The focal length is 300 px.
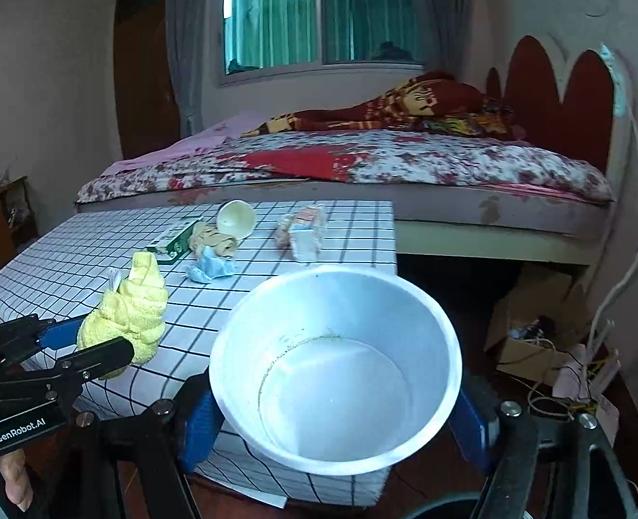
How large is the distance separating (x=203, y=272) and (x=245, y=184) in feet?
1.35

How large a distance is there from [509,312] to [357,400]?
0.84 meters

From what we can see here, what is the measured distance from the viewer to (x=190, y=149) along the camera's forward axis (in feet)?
3.43

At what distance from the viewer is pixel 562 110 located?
0.72 metres

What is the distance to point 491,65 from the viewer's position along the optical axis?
4.717 feet

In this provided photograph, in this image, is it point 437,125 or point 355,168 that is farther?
point 437,125

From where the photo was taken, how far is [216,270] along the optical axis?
38.7 cm

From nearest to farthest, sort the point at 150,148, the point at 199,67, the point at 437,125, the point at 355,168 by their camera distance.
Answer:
the point at 355,168 < the point at 437,125 < the point at 199,67 < the point at 150,148

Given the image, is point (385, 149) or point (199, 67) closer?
point (385, 149)

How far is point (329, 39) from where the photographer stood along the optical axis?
67.68 inches

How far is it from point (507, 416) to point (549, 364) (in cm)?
78.3

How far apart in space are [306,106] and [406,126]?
3.022ft

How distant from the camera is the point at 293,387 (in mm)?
113

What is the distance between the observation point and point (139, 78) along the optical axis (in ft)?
6.26

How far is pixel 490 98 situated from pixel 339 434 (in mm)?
1664

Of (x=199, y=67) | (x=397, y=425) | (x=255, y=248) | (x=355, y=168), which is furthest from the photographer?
(x=199, y=67)

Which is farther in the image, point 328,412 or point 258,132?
point 258,132

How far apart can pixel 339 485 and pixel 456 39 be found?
2265mm

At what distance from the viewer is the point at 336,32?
1.70 m

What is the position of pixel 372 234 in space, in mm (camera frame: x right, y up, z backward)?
(88, 41, -481)

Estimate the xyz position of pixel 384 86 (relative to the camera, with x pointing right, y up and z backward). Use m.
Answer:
(0.441, 1.204, -1.768)

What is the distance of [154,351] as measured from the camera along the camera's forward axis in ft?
0.53

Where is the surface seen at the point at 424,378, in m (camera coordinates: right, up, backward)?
(0.039, -0.044, -0.098)
